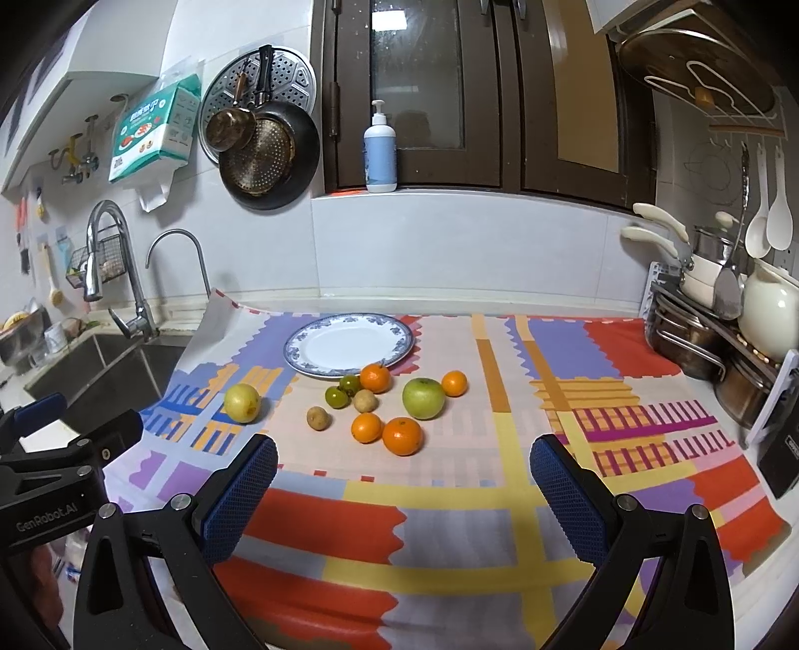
Can you tell how far the plate near (334, 346) is from the camera?
[a] 30.9 centimetres
[b] 86.4 centimetres
[c] 51.7 centimetres

c

width check, the apple near (423, 396) vs 2 centimetres: is it wider
[a] No
[b] Yes

b

Would you say the colourful patterned cloth near (364, 547) or the green fruit near (337, 398) is farther from the camera?
[a] the green fruit
[b] the colourful patterned cloth

a

